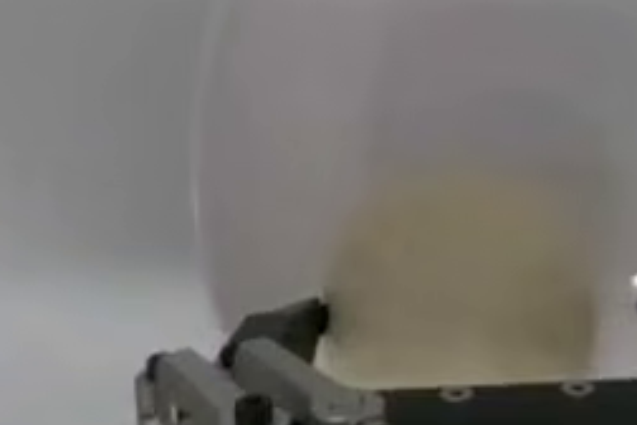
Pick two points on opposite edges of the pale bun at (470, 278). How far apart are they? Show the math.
Actual span ≈ 7.9 cm
Endpoints: (327, 278), (597, 278)
Span in pixels = 597 - 327 = 270 px
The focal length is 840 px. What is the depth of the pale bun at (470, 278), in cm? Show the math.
Distance from the camera = focal length * actual span / span in pixels = 840 * 7.9 / 270 = 24.6 cm
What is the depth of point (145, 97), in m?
0.252
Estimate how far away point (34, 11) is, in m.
0.252
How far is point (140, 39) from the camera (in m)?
0.252
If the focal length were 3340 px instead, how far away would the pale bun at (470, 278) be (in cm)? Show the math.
Distance from the camera = focal length * actual span / span in pixels = 3340 * 7.9 / 270 = 97.7 cm
